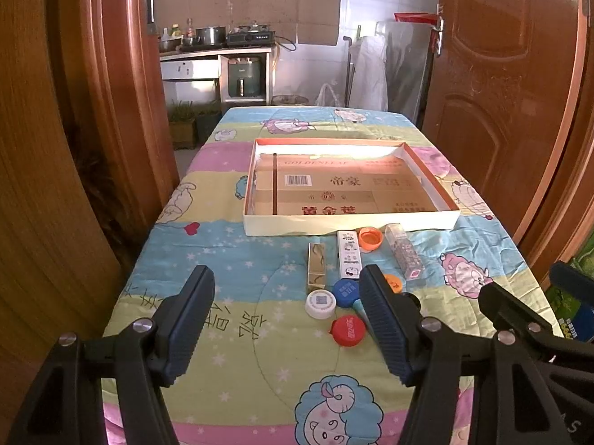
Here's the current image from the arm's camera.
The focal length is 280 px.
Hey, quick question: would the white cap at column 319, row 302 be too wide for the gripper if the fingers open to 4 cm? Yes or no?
No
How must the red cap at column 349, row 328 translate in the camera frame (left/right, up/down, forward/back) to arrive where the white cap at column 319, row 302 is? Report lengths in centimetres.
Left: 2.6 cm, then up: 1.8 cm, then forward: 2.4 cm
